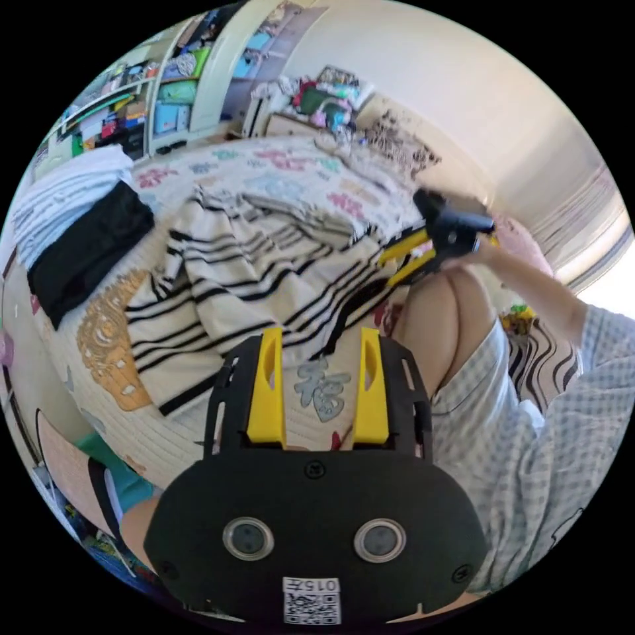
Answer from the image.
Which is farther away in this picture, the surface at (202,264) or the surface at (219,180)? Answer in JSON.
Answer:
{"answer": "surface at (219,180)"}
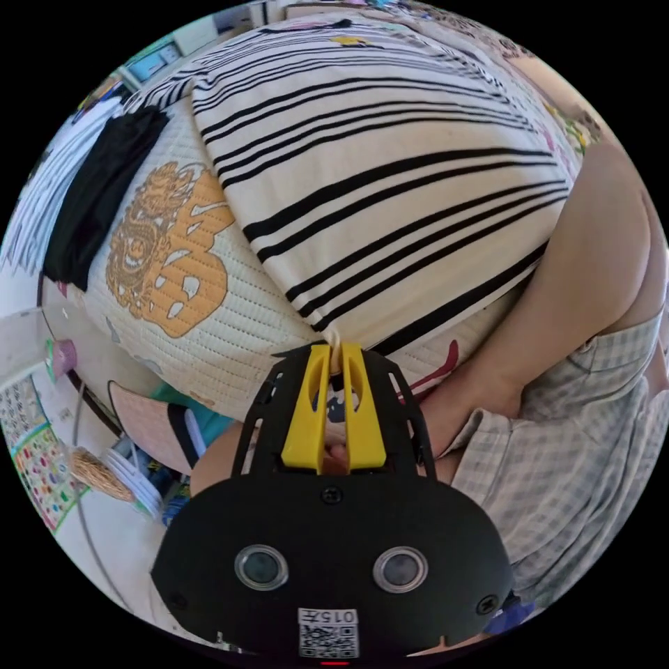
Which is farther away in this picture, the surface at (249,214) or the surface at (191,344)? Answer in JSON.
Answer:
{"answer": "surface at (191,344)"}
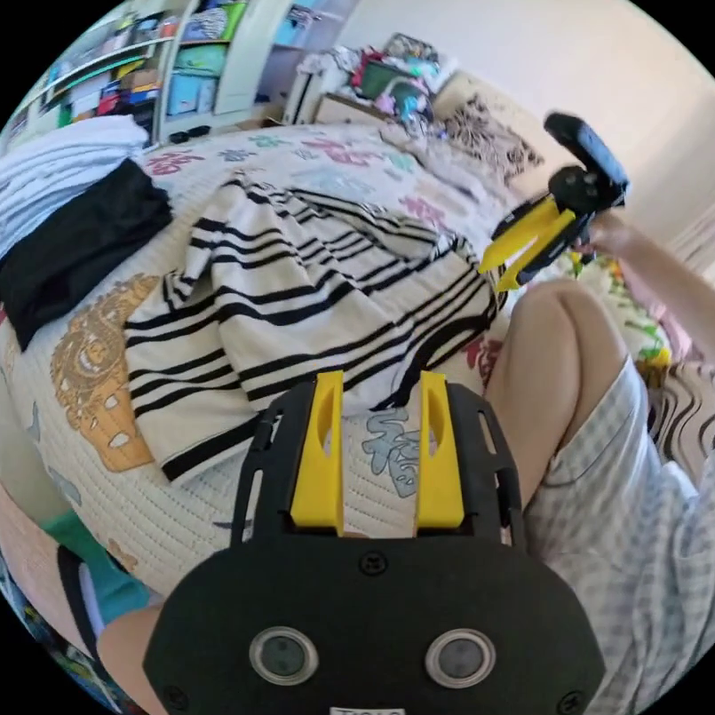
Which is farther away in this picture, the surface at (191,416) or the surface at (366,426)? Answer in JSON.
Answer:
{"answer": "surface at (366,426)"}
